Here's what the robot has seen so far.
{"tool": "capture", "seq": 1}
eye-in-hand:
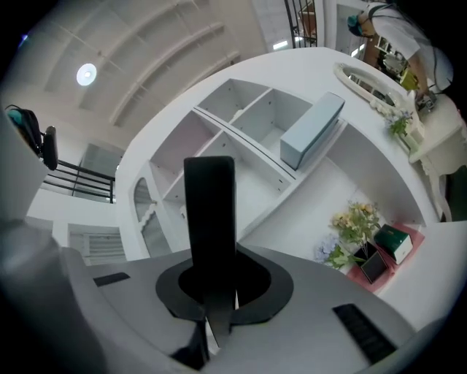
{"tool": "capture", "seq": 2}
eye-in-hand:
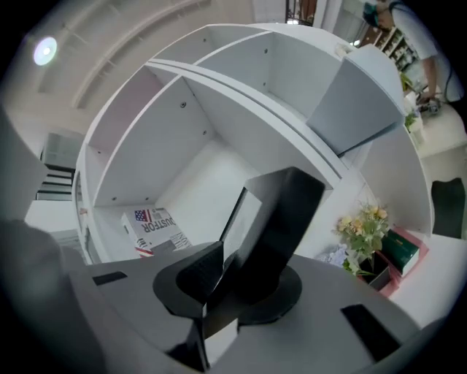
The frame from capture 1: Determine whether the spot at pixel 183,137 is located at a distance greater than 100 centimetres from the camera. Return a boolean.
false
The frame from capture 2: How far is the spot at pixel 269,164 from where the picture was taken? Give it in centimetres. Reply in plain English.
The distance from the camera to the spot at pixel 269,164 is 22 centimetres.
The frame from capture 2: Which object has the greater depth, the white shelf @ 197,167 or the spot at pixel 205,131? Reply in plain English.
Of the white shelf @ 197,167 and the spot at pixel 205,131, the one sitting further away is the white shelf @ 197,167.
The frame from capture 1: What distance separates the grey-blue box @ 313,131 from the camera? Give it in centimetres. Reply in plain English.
The grey-blue box @ 313,131 sits 19 centimetres from the camera.
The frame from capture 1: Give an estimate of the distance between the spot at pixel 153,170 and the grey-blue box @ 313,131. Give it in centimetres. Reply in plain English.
Straight-line distance, the spot at pixel 153,170 to the grey-blue box @ 313,131: 70 centimetres.
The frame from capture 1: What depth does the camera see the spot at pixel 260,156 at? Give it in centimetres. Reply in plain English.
The spot at pixel 260,156 is at a depth of 32 centimetres.
